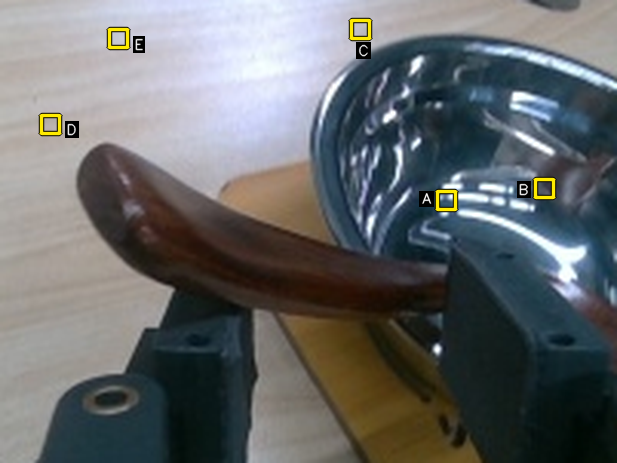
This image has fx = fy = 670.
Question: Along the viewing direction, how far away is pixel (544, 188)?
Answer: approx. 8.4 inches

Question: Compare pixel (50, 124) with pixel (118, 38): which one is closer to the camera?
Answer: pixel (50, 124)

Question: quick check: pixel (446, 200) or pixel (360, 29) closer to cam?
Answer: pixel (446, 200)

